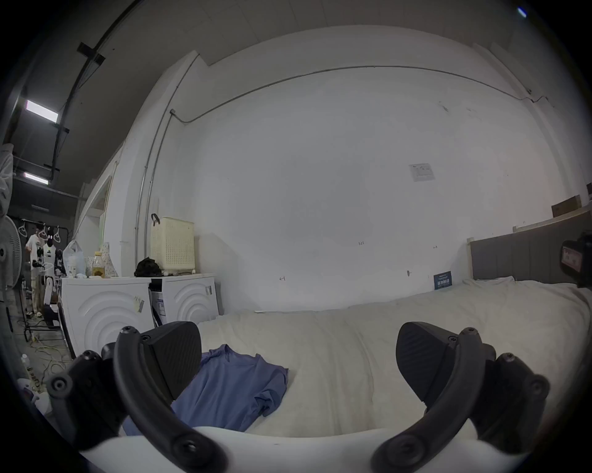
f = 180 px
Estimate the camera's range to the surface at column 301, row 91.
roughly 63.8 inches
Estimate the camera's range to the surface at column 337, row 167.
roughly 54.7 inches
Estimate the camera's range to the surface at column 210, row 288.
roughly 52.0 inches
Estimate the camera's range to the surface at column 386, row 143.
roughly 51.4 inches
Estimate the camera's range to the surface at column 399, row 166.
roughly 49.4 inches
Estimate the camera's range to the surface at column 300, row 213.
roughly 55.9 inches
